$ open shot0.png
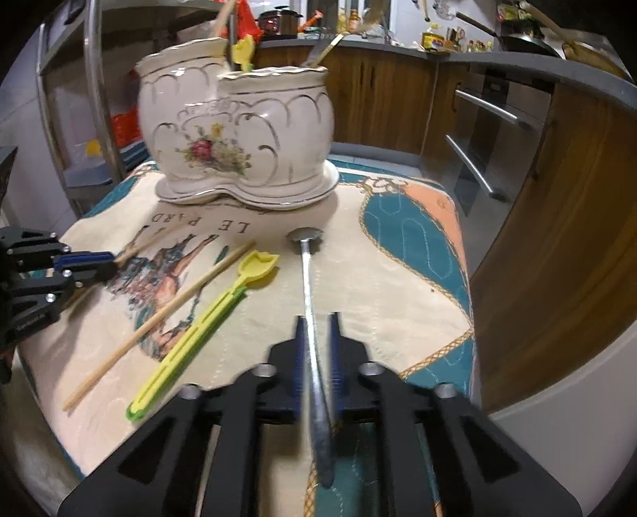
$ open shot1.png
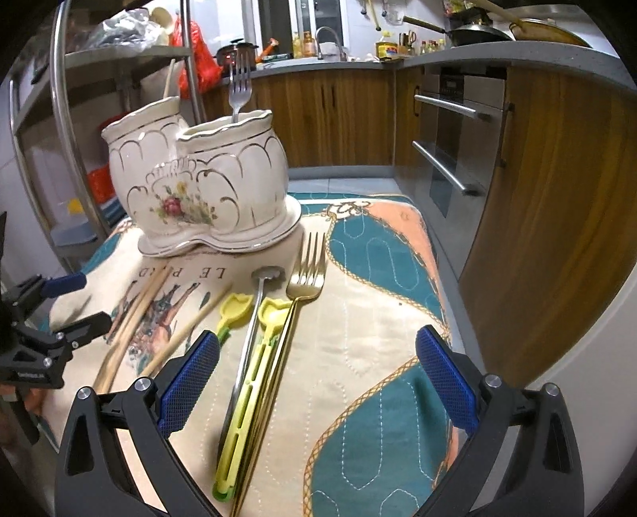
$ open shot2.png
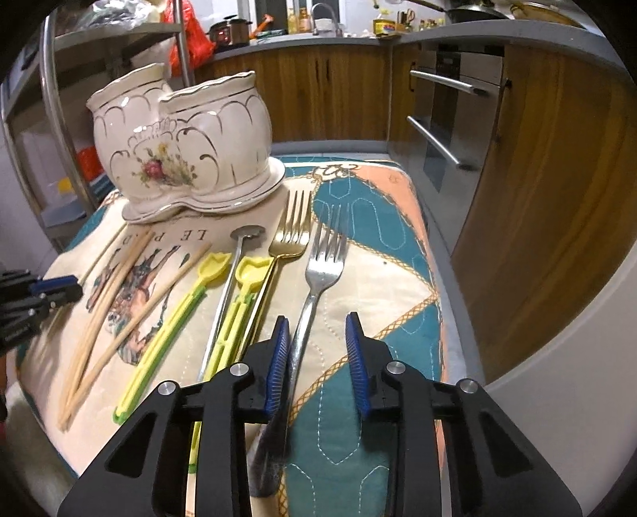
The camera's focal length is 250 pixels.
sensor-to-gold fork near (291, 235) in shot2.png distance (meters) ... 0.182
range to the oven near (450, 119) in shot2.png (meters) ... 0.572
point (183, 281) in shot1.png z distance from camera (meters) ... 0.200
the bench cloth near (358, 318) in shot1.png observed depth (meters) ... 0.158
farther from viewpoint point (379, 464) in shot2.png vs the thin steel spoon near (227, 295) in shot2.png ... thin steel spoon near (227, 295) in shot2.png
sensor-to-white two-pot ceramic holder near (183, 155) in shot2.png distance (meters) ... 0.146
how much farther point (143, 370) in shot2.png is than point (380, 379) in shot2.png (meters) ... 0.027
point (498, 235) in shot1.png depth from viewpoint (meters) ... 0.450
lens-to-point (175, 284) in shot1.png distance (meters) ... 0.198
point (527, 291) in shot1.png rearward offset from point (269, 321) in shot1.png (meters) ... 0.185
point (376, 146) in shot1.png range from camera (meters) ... 1.402
